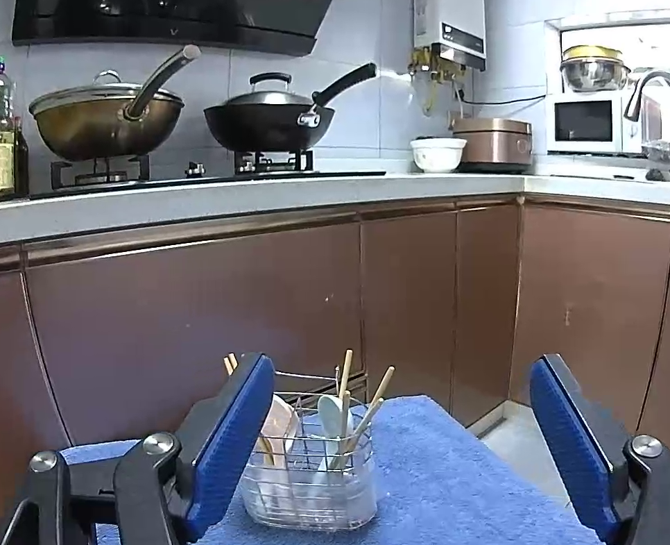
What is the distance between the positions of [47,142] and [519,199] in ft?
3.76

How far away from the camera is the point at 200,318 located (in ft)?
1.99

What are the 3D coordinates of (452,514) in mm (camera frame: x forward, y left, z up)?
(398, -116, -264)

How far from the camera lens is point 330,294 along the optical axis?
748 mm

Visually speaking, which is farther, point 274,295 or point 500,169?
point 500,169

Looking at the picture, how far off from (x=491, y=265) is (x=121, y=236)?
86.8 cm

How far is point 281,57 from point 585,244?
102.8 centimetres

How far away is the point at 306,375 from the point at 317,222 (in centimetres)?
27.3

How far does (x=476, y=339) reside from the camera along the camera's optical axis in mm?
1063

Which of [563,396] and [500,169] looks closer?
[563,396]

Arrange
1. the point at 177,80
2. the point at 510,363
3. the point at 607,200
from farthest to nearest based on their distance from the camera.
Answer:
the point at 510,363 > the point at 177,80 > the point at 607,200

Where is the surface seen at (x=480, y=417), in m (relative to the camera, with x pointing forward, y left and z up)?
(1.166, -0.419, -0.437)

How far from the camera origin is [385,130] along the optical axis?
1.48m

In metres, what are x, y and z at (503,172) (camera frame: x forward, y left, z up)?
(1.459, -0.615, 0.368)

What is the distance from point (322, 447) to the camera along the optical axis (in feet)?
1.30

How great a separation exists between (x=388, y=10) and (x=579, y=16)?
0.78 m

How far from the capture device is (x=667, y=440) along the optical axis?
0.82 metres

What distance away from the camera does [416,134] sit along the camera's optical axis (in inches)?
61.84

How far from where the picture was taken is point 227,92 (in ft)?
3.64

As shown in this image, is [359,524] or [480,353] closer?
[359,524]

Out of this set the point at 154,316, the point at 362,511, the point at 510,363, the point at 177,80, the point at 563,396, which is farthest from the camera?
the point at 510,363

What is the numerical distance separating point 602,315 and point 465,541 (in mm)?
838

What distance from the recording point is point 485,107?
166.5cm
